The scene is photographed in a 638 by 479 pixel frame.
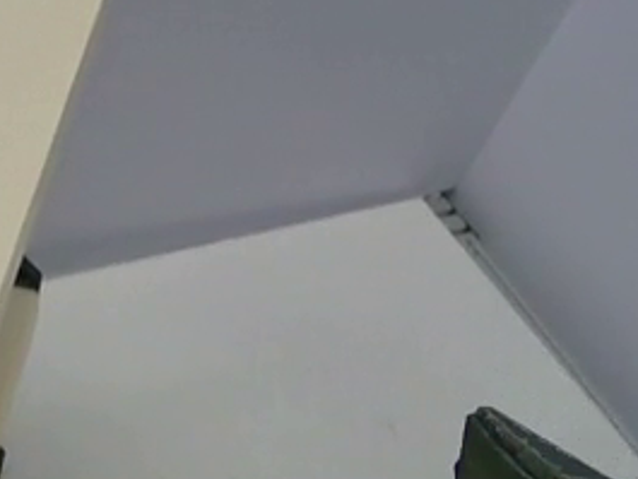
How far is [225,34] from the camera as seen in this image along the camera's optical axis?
2.548 ft

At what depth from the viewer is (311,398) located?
0.853 metres

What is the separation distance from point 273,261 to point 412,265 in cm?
16.5

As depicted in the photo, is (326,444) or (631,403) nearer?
(326,444)

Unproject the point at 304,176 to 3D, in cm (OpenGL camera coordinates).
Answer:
(-1.6, 6.3, -98.2)

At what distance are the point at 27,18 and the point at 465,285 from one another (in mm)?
746

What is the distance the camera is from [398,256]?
1.042m

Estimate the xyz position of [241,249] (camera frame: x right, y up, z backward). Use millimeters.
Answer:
(-79, -11, -964)

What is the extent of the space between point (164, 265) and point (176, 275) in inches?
0.64

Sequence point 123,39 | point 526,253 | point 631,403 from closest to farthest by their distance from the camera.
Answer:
point 123,39 → point 631,403 → point 526,253

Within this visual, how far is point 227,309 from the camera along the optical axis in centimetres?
89.5

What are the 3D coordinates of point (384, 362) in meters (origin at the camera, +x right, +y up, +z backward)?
(0.062, -0.119, -0.918)

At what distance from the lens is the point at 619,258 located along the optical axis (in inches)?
39.29

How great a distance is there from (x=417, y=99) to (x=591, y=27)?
0.185 metres

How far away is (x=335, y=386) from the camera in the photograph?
0.875 meters

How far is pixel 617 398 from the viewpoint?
3.352 ft

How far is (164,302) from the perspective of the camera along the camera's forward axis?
87.5 cm

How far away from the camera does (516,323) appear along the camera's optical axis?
1.030 metres

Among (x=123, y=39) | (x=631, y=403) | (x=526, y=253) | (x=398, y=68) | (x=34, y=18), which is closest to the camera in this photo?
(x=34, y=18)

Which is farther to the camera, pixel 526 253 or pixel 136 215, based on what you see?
pixel 526 253

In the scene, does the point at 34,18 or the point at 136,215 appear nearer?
the point at 34,18

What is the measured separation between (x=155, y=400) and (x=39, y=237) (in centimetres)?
18.2

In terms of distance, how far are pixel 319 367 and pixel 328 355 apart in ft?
0.064
